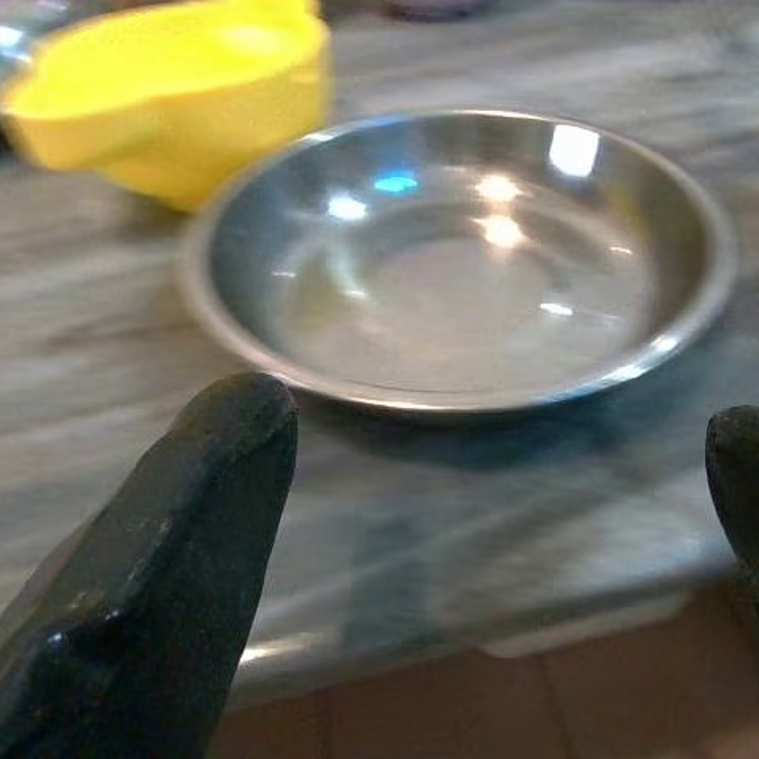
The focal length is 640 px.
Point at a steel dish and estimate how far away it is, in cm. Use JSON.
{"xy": [457, 261], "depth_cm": 22.2}
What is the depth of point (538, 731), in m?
0.78
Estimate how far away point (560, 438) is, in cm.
17.0
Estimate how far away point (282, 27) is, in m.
0.26
